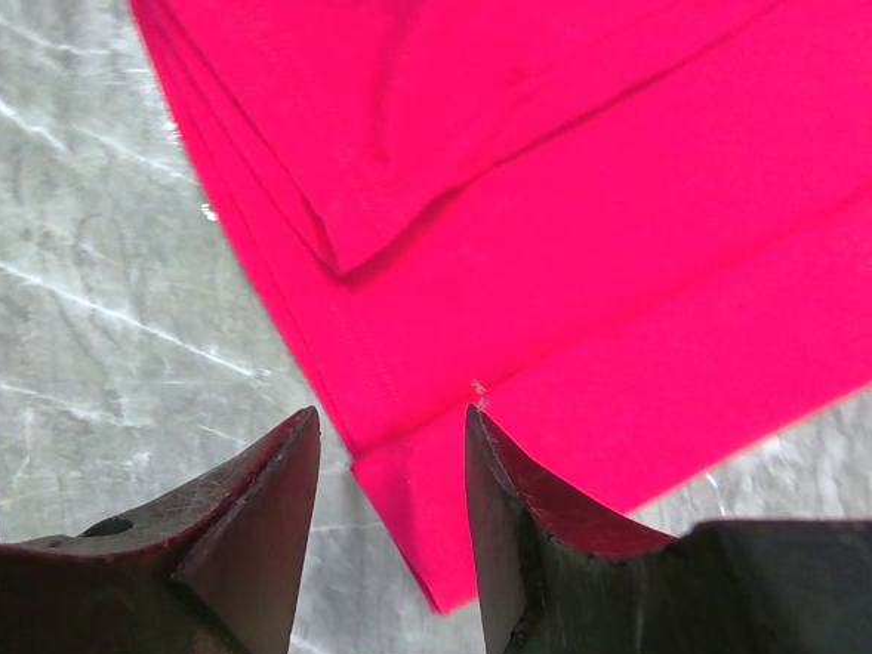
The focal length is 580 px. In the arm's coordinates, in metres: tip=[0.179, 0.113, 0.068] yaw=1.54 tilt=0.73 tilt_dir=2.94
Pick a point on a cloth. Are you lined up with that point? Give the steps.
Cloth: pixel (578, 218)
Spot straight below the gripper: (371, 378)
Error right in the picture ≈ 0.074 m
Error up in the picture ≈ 0.056 m
Picture right, in the arm's axes = (cos(yaw), sin(yaw)) = (cos(1.54), sin(1.54)) = (0.031, 1.000)
Picture up, in the arm's axes = (-sin(yaw), cos(yaw)) = (-1.000, 0.031)
Move = error right × picture right + error up × picture up = 0.074 × (0.031, 1.000) + 0.056 × (-1.000, 0.031) = (-0.054, 0.076) m
New position = tip + move = (0.179, 0.113) + (-0.054, 0.076) = (0.125, 0.189) m
Length of the move = √((-0.054)² + 0.076²) = 0.093 m
Lined up (within 0.02 m)? 0.093 ≥ 0.02, so no
